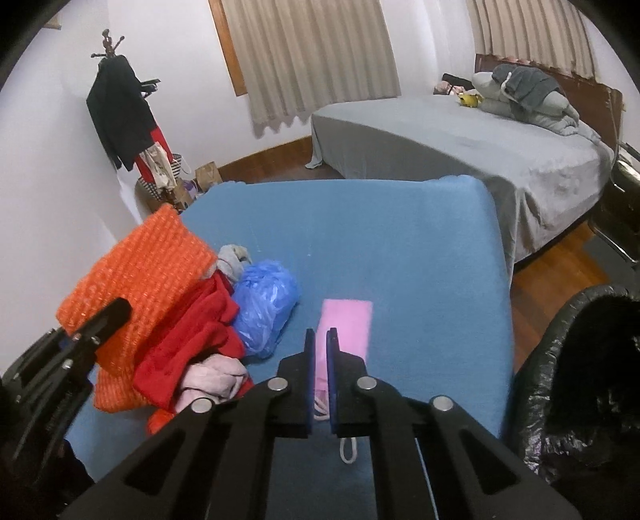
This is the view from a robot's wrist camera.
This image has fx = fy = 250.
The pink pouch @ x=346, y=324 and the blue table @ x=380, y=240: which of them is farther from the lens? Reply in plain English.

Of the two, the pink pouch @ x=346, y=324 and the blue table @ x=380, y=240, the farther is the blue table.

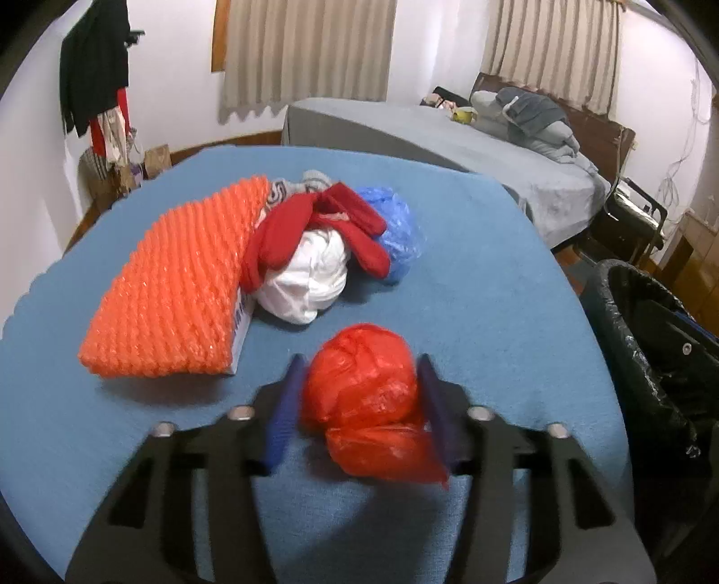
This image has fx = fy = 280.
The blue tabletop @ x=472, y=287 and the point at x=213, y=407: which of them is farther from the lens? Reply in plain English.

Of the two, the blue tabletop @ x=472, y=287 and the point at x=213, y=407, the farther is the blue tabletop @ x=472, y=287.

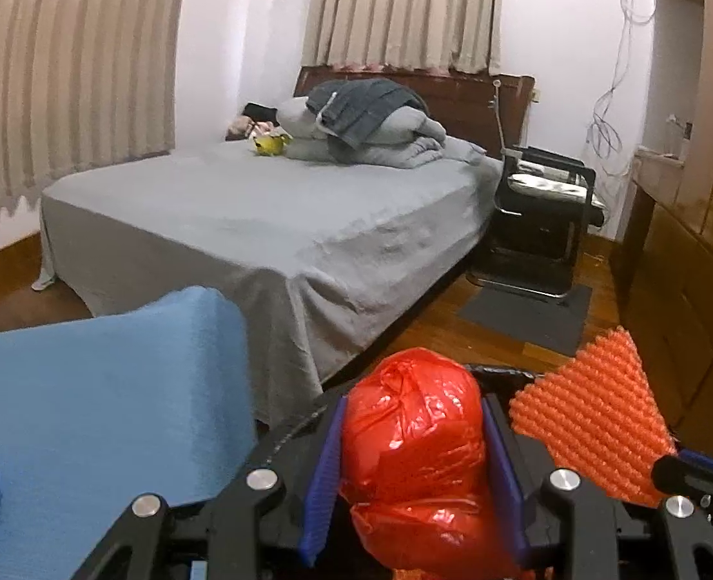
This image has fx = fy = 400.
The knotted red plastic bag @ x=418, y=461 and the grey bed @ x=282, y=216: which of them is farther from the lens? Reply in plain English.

Of the two, the knotted red plastic bag @ x=418, y=461 and the grey bed @ x=282, y=216, the farther is the grey bed.

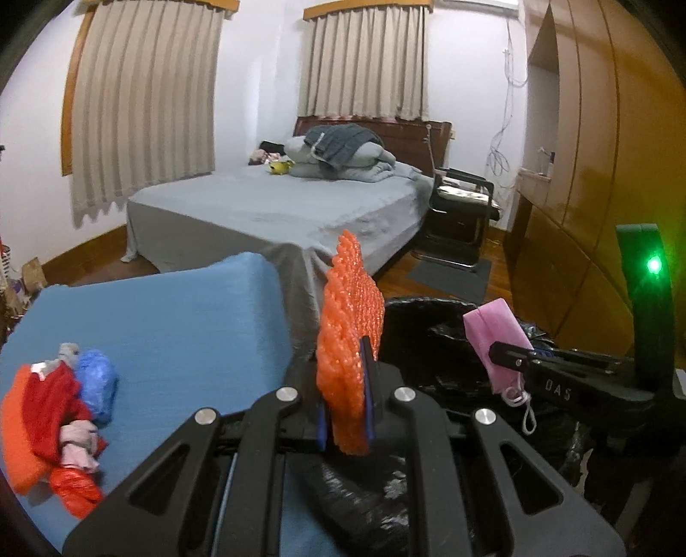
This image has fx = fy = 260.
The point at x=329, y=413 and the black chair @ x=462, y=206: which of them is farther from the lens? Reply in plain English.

Of the two, the point at x=329, y=413 and the black chair @ x=462, y=206, the farther is the black chair @ x=462, y=206.

